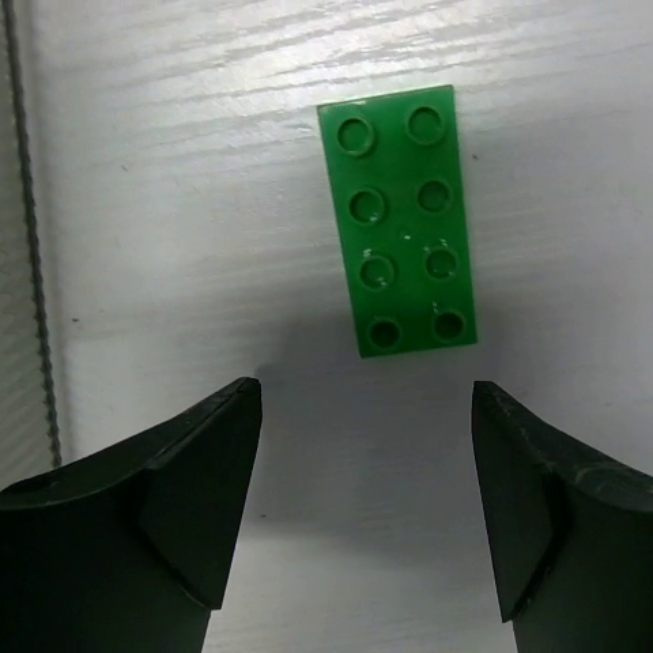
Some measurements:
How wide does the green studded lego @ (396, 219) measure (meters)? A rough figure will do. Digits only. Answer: 0.03
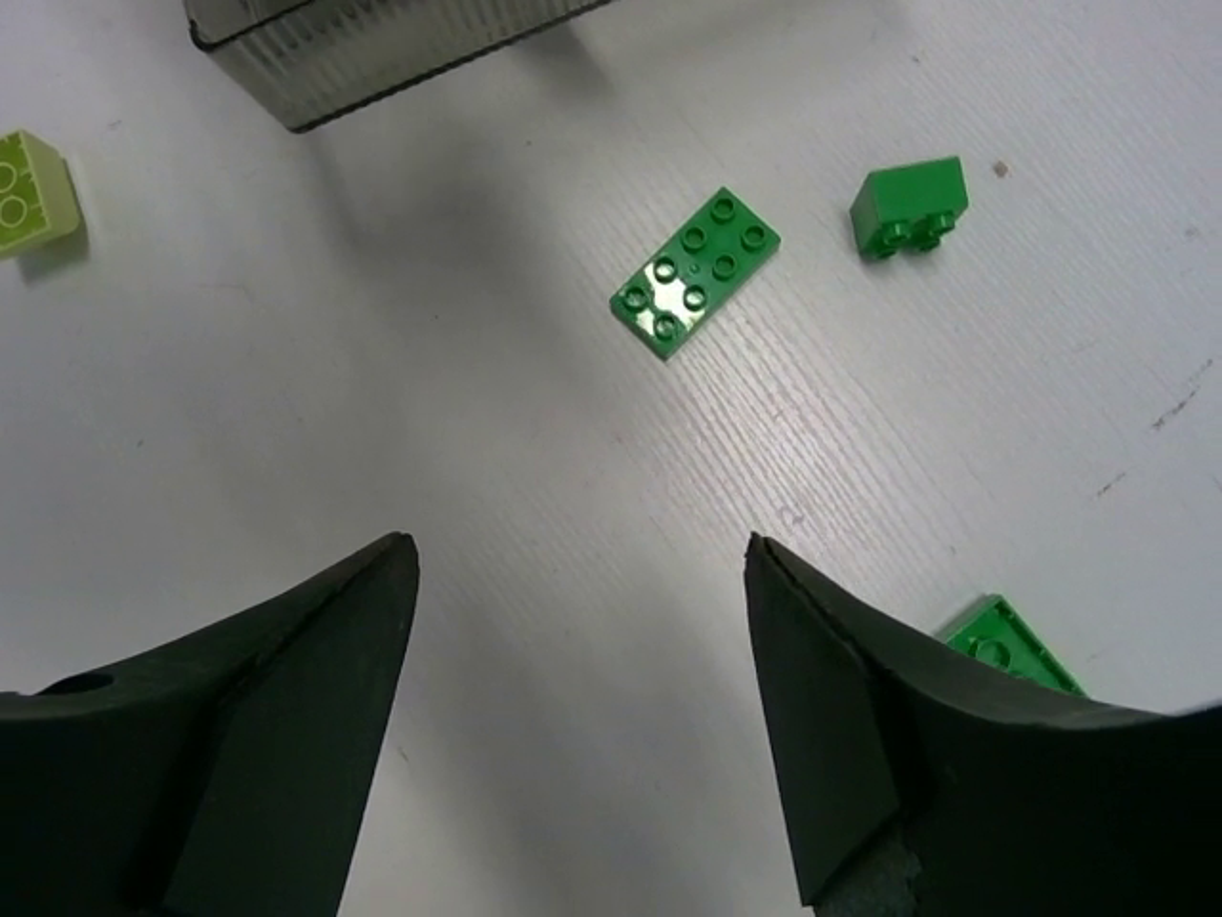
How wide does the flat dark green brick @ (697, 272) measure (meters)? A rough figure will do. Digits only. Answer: 0.03
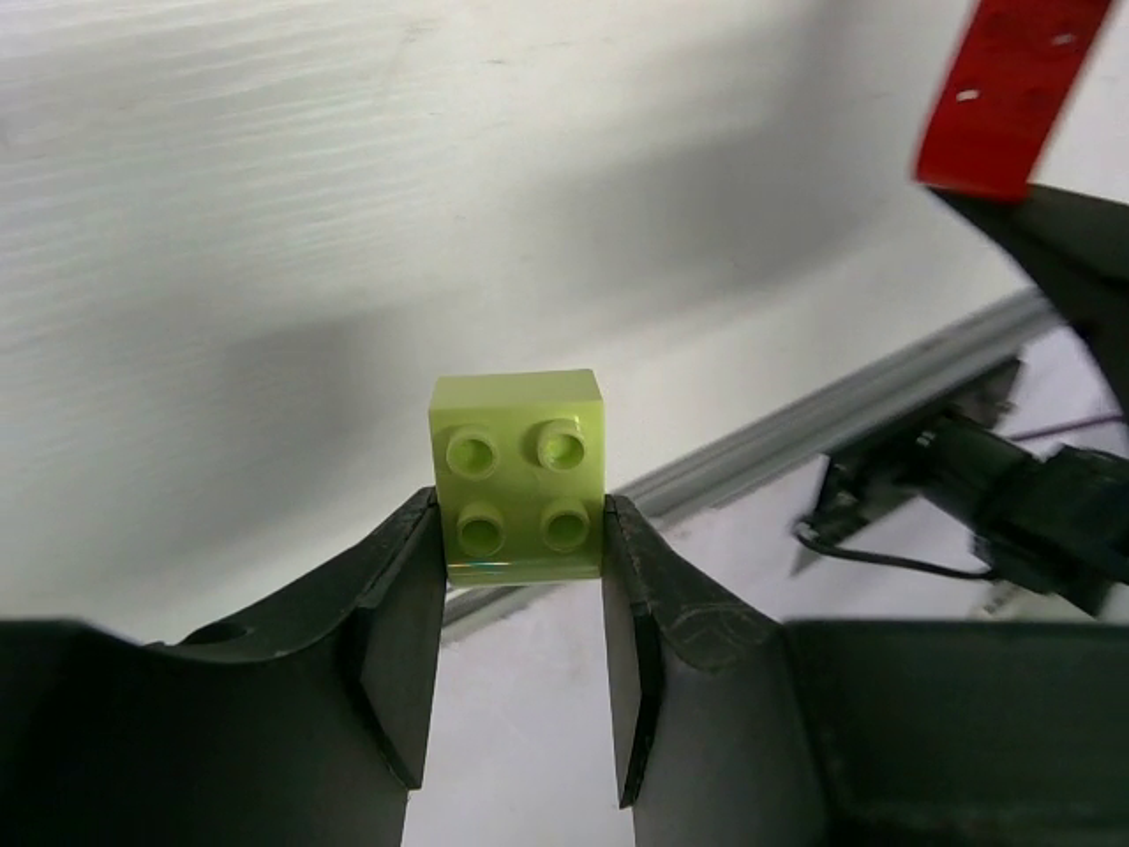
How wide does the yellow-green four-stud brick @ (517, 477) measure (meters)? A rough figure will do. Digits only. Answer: 0.03
